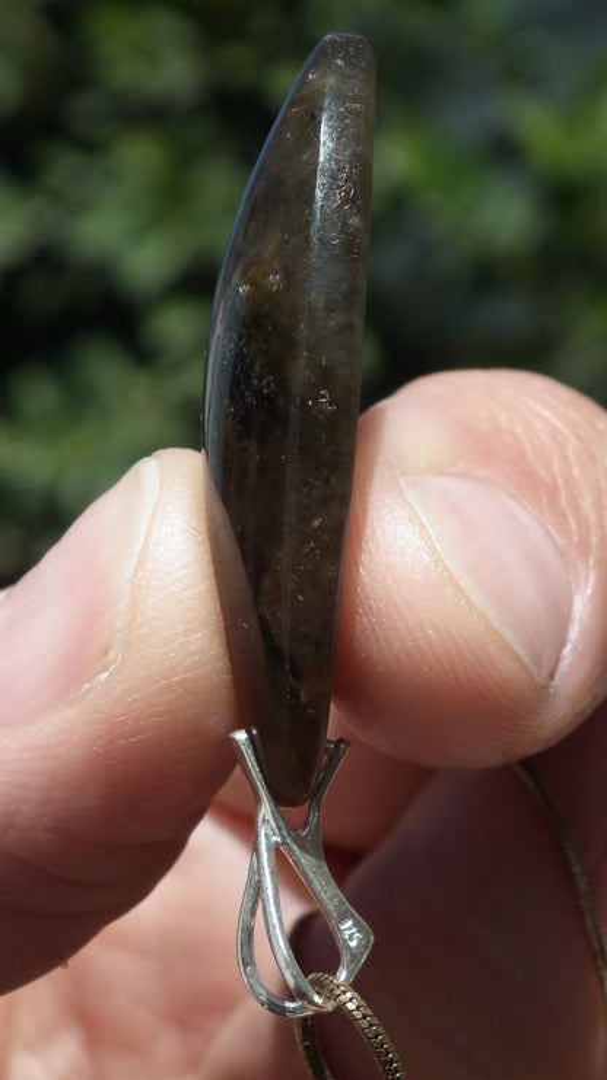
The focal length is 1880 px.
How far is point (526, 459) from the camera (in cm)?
12.2
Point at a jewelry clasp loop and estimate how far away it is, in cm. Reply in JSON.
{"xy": [308, 873], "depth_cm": 10.1}
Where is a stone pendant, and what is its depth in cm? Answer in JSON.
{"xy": [292, 396], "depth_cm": 9.8}
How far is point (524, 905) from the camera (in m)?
0.129
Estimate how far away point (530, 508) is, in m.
0.119
